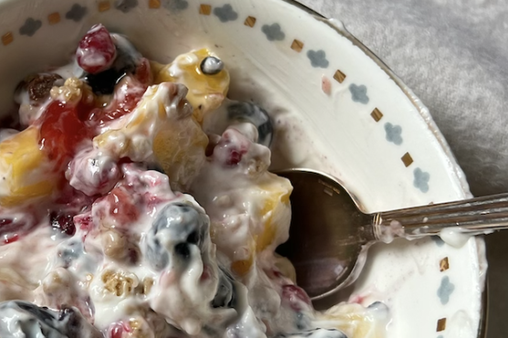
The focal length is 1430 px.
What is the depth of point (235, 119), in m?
0.349
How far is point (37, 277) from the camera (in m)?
0.324
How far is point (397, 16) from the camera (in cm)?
38.3
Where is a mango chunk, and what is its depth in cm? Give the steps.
Location: (161, 135)
Edges: (122, 119), (206, 154)
Size in pixels = √((206 − 122)² + (154 − 119)²) = 91 px
Physical size ≈ 2.1 cm
Distance = focal length × physical size ÷ size in pixels = 1430 × 2.1 ÷ 91 = 33.0 cm
